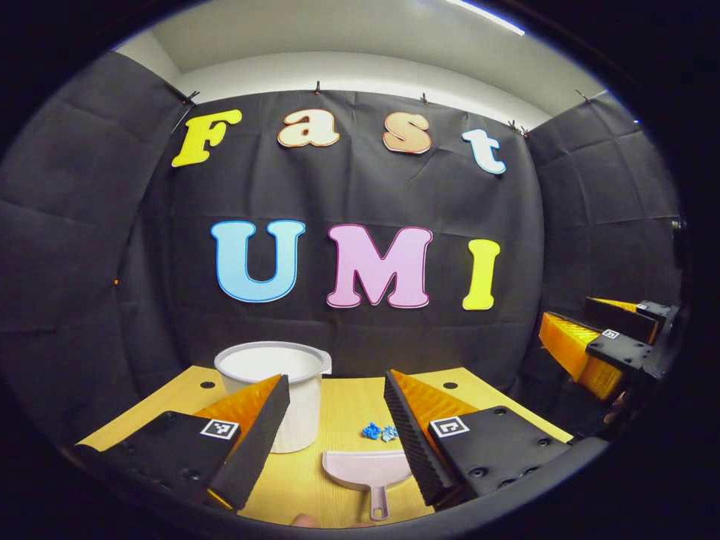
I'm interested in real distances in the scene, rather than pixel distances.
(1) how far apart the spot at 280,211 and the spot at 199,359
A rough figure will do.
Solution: 72 cm
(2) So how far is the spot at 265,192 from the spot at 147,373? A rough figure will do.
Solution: 92 cm
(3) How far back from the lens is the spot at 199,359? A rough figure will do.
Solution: 71 cm
